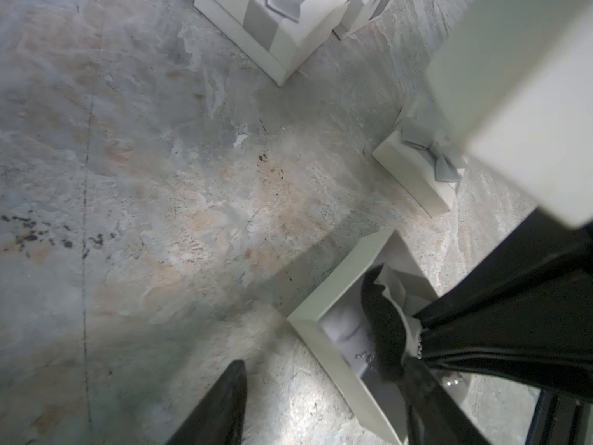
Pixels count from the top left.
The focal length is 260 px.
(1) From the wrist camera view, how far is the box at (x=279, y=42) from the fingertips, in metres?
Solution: Approximately 0.167 metres.
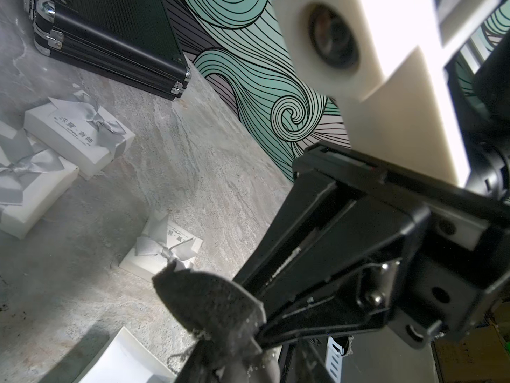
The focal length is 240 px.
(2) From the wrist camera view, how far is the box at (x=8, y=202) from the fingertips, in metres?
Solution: Approximately 0.223 metres.
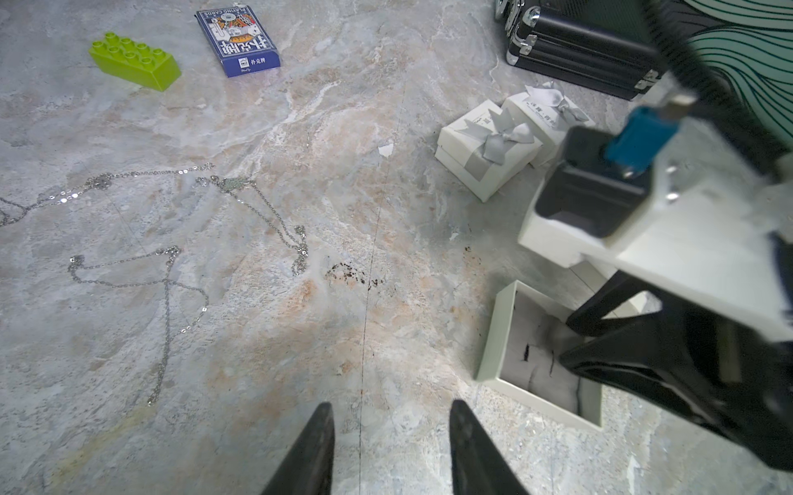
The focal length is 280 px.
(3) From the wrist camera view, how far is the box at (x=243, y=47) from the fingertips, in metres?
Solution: Approximately 0.364 metres.
